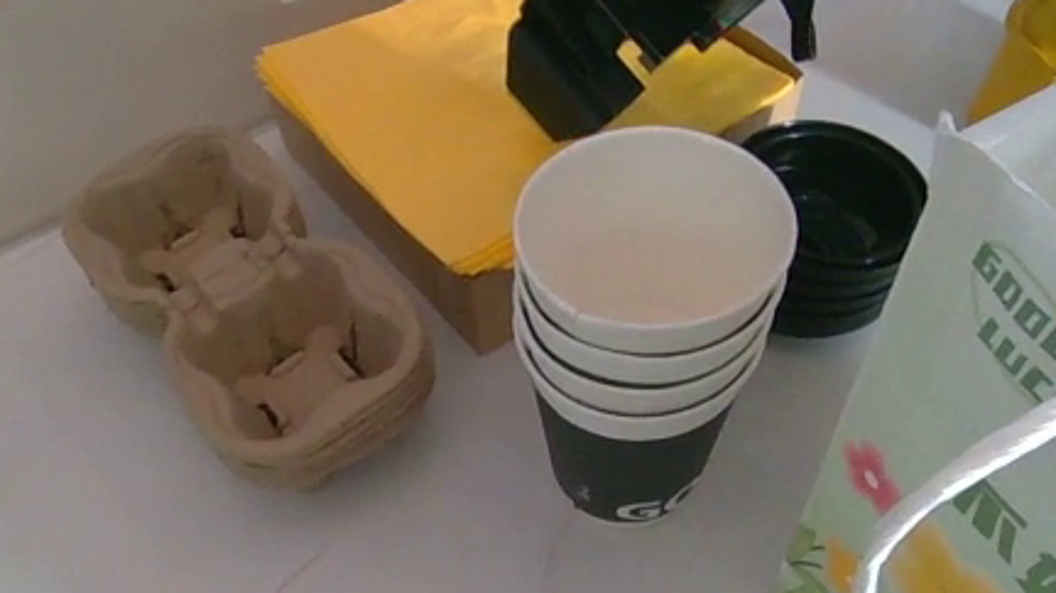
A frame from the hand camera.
For a two-finger grasp, how wide is the cardboard cup carrier at column 253, row 305, in meters? Answer in a sentence.
The physical width of the cardboard cup carrier at column 253, row 305 comes out to 0.09 metres.
How far off is the cardboard cup carrier at column 253, row 305 from whoever took this picture, in meters? Answer in a sentence.
The cardboard cup carrier at column 253, row 305 lies at roughly 0.44 metres from the camera.
